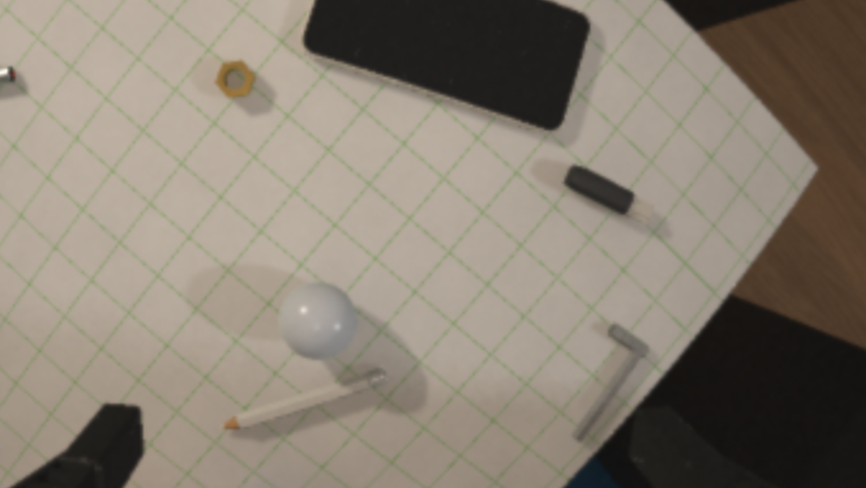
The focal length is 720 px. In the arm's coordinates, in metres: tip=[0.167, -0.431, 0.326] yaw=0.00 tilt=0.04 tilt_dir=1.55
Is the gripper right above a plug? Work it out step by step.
Plug: pixel (606, 192)
Where the gripper would land: (365, 255)
Error right in the image ≈ 0.136 m
Error up in the image ≈ 0.038 m
Image right, in the arm's axes = (cos(yaw), sin(yaw)) = (cos(0.00), sin(0.00)) = (1.000, 0.000)
Image up, in the arm's axes = (-sin(yaw), cos(yaw)) = (0.000, 1.000)
Move = error right * image right + error up * image up = 0.136 * (1.000, 0.000) + 0.038 * (0.000, 1.000) = (0.136, 0.038) m
Target = tip + move = (0.167, -0.431) + (0.136, 0.038) = (0.303, -0.393) m
Length of the move = sqrt(0.136^2 + 0.038^2) = 0.141 m
Lined up (within 0.02 m)? 0.141 >= 0.02, so no
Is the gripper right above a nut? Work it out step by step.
Nut: pixel (223, 80)
Where the gripper would land: (365, 255)
Error right in the image ≈ -0.080 m
Error up in the image ≈ 0.097 m
Image right, in the arm's axes = (cos(yaw), sin(yaw)) = (cos(0.00), sin(0.00)) = (1.000, 0.000)
Image up, in the arm's axes = (-sin(yaw), cos(yaw)) = (0.000, 1.000)
Move = error right * image right + error up * image up = -0.080 * (1.000, 0.000) + 0.097 * (0.000, 1.000) = (-0.080, 0.097) m
Target = tip + move = (0.167, -0.431) + (-0.080, 0.097) = (0.087, -0.334) m
Length of the move = sqrt((-0.080)^2 + 0.097^2) = 0.126 m
Lined up (within 0.02 m)? 0.126 >= 0.02, so no
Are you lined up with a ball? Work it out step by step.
Ball: pixel (318, 320)
Where the gripper would land: (365, 255)
Error right in the image ≈ -0.025 m
Error up in the image ≈ -0.028 m
Image right, in the arm's axes = (cos(yaw), sin(yaw)) = (cos(0.00), sin(0.00)) = (1.000, 0.000)
Image up, in the arm's axes = (-sin(yaw), cos(yaw)) = (0.000, 1.000)
Move = error right * image right + error up * image up = -0.025 * (1.000, 0.000) + (-0.028) * (0.000, 1.000) = (-0.025, -0.028) m
Target = tip + move = (0.167, -0.431) + (-0.025, -0.028) = (0.142, -0.459) m
Length of the move = sqrt((-0.025)^2 + (-0.028)^2) = 0.038 m
Lined up (within 0.02 m)? 0.038 >= 0.02, so no
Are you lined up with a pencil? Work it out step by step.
Pencil: pixel (307, 399)
Where the gripper would land: (365, 255)
Error right in the image ≈ -0.032 m
Error up in the image ≈ -0.084 m
Image right, in the arm's axes = (cos(yaw), sin(yaw)) = (cos(0.00), sin(0.00)) = (1.000, 0.000)
Image up, in the arm's axes = (-sin(yaw), cos(yaw)) = (0.000, 1.000)
Move = error right * image right + error up * image up = -0.032 * (1.000, 0.000) + (-0.084) * (0.000, 1.000) = (-0.032, -0.084) m
Target = tip + move = (0.167, -0.431) + (-0.032, -0.084) = (0.135, -0.515) m
Length of the move = sqrt((-0.032)^2 + (-0.084)^2) = 0.090 m
Lined up (within 0.02 m)? 0.090 >= 0.02, so no
